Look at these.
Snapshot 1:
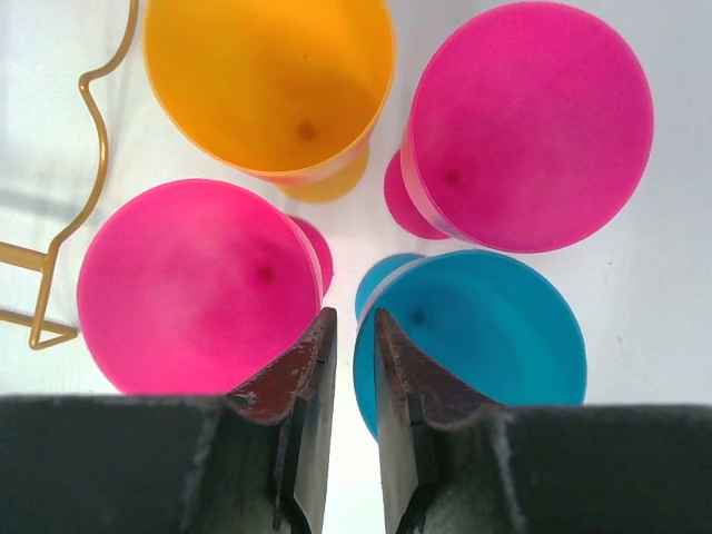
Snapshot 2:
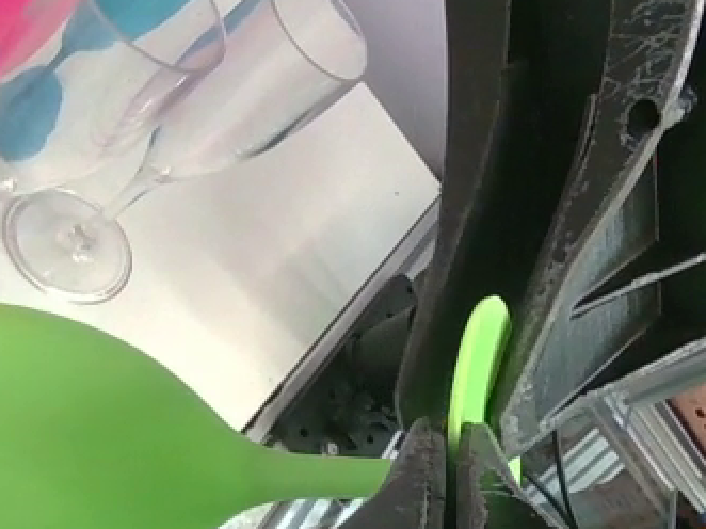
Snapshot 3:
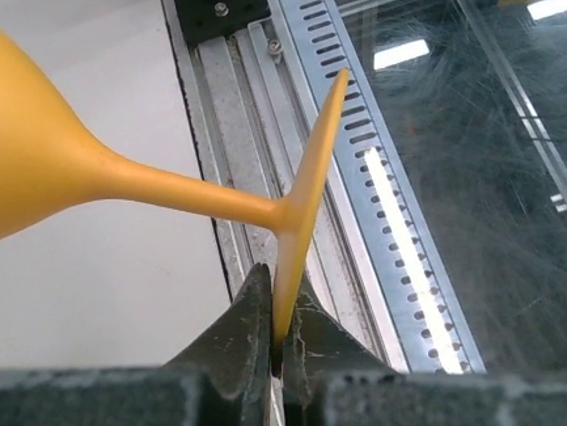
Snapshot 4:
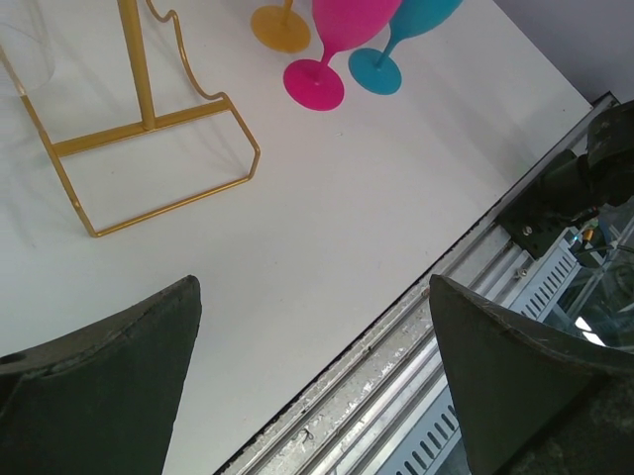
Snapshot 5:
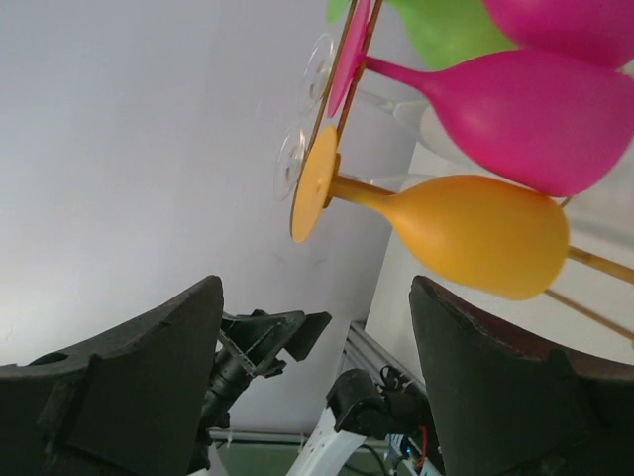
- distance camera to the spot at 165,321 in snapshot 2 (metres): 0.50
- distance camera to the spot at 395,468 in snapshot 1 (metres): 0.08
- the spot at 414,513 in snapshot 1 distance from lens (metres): 0.07
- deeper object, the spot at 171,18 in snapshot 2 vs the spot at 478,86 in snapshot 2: spot at 171,18 in snapshot 2
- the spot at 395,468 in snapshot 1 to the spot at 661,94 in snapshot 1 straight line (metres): 0.35
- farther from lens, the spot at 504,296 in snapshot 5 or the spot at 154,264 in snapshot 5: spot at 154,264 in snapshot 5
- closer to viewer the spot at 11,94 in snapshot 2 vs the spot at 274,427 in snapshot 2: spot at 11,94 in snapshot 2
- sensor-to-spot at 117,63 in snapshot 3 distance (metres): 0.40
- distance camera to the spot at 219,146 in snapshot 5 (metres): 0.77
